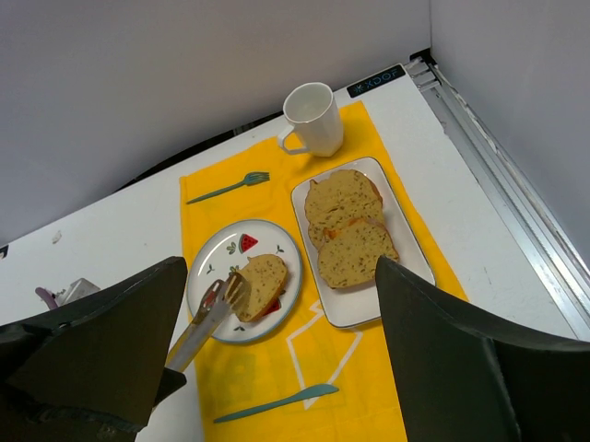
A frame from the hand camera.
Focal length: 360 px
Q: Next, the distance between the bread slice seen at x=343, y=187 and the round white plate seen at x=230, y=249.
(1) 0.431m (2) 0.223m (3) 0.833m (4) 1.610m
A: 2
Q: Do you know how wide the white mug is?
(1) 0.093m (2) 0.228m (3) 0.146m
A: 1
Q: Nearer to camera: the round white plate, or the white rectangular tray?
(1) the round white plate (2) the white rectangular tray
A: 2
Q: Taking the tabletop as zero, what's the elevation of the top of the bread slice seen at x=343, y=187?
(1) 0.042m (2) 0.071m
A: 1
